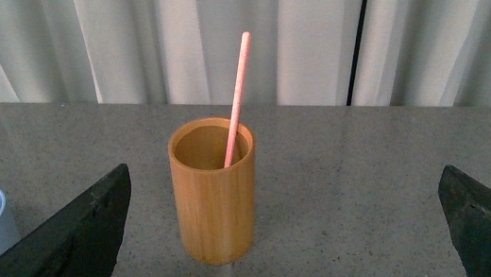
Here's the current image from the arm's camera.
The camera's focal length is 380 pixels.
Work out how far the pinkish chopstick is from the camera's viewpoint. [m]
0.369
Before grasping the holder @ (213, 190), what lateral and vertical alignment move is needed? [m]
0.037 left / 0.169 down
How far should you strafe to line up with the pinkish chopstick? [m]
0.017 left
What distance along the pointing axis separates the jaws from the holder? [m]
0.164
